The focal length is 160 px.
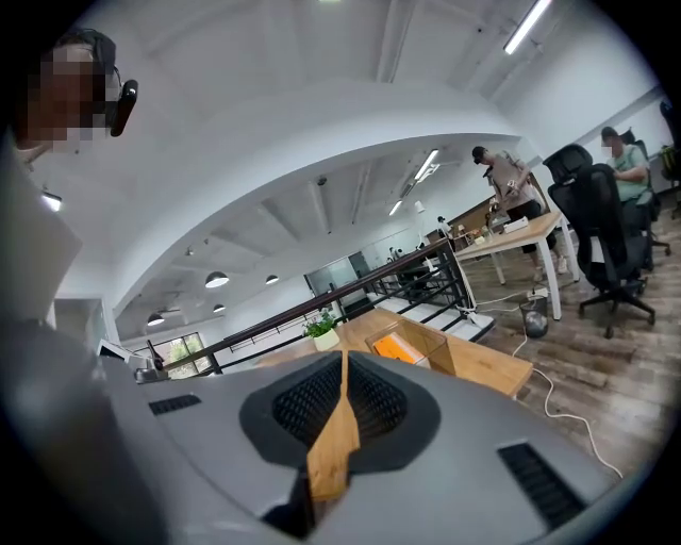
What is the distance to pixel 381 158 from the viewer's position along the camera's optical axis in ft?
11.221

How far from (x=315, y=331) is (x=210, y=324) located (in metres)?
9.155

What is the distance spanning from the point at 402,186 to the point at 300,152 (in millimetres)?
4988

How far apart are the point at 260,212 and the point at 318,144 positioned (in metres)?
3.108

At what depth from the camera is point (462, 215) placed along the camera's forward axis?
4.153 metres

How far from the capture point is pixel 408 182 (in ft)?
16.310

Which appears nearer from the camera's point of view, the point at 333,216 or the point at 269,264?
the point at 333,216

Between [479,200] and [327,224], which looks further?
[327,224]

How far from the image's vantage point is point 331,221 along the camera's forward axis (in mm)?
6450

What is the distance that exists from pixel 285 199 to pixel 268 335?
19.580 feet

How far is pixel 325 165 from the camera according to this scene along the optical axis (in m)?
1.429

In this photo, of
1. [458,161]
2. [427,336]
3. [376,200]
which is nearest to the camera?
[427,336]

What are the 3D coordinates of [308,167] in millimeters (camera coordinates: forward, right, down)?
(1360, -328, -1014)

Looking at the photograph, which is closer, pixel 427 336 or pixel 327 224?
pixel 427 336

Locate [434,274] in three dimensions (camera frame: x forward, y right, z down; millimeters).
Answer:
(1341, 832, 3)

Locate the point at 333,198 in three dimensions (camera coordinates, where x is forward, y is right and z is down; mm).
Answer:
(4774, -278, -2360)

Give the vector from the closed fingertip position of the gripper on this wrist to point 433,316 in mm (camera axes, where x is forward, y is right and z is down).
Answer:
(1208, 827, 333)

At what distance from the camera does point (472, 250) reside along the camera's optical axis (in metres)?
1.473

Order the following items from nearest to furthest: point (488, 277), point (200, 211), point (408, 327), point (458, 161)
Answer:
point (408, 327), point (200, 211), point (488, 277), point (458, 161)

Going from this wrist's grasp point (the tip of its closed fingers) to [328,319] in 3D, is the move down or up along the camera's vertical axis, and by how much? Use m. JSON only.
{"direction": "down", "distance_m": 0.184}

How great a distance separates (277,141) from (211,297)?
724.9 centimetres

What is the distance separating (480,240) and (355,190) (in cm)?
408.6

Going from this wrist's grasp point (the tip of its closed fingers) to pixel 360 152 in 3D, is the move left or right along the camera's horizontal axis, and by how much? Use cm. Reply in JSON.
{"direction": "right", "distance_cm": 18.9}

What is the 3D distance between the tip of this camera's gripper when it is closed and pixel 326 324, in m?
0.715

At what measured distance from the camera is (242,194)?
1297 millimetres

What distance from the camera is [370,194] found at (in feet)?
16.794

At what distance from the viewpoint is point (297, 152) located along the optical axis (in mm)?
1354
